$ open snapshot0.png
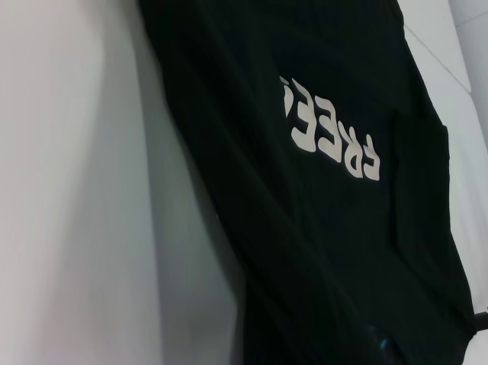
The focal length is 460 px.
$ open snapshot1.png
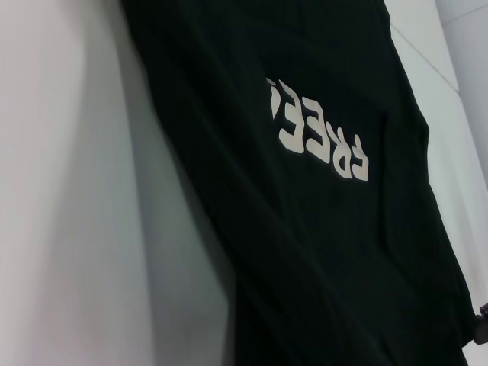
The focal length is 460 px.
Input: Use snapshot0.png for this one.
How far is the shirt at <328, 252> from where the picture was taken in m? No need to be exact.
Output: That's 0.32 metres.
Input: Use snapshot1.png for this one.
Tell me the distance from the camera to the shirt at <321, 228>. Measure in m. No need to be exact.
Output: Roughly 0.33 metres from the viewpoint.
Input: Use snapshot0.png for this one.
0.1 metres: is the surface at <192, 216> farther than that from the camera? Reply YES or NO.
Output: YES
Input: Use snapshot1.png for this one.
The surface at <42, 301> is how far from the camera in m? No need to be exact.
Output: I'd estimate 0.17 metres.
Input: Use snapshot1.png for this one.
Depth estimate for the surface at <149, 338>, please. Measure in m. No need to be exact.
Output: Close to 0.20 metres.
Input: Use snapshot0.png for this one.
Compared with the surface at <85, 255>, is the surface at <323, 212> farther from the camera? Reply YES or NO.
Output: YES
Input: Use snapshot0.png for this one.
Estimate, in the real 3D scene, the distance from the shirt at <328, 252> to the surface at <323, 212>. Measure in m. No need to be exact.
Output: That's roughly 0.03 metres.
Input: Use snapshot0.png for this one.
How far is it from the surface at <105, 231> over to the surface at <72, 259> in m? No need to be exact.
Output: Approximately 0.02 metres.
